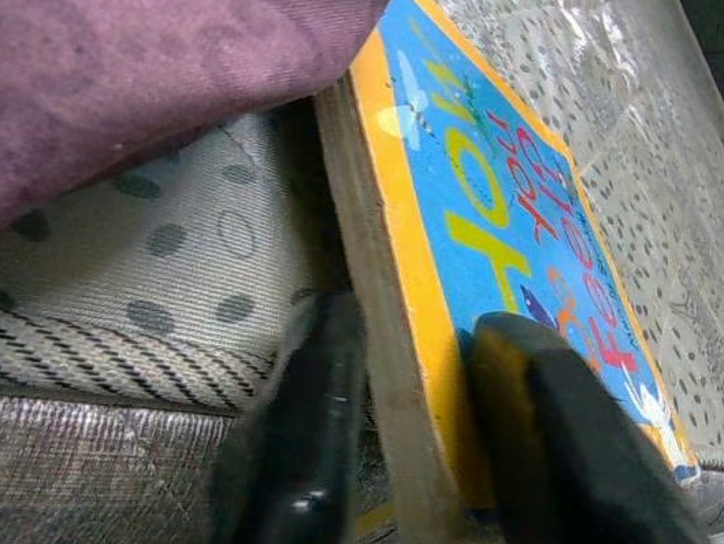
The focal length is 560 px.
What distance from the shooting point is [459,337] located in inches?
4.07

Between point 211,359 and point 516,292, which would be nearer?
point 211,359

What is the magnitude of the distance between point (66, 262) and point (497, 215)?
0.112 m

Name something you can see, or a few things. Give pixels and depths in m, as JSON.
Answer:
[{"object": "book", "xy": [515, 213], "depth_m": 0.173}]

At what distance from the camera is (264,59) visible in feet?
0.256

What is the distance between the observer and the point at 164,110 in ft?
0.215

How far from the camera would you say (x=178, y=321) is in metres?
0.093

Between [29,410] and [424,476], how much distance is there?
5.7 centimetres

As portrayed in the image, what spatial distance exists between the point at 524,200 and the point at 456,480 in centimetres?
12.9

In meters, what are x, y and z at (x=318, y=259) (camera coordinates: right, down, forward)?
(-0.009, -0.003, 0.122)

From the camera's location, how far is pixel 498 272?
5.41 inches

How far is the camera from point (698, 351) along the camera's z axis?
0.325 m

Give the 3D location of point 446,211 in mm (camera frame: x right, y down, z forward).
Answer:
(20, -14, 128)

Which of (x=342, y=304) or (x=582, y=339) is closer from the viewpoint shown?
(x=342, y=304)

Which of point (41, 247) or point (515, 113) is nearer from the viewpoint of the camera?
point (41, 247)

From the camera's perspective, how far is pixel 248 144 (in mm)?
121

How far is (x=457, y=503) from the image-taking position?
3.15 inches

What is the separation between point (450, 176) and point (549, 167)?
5.25 inches
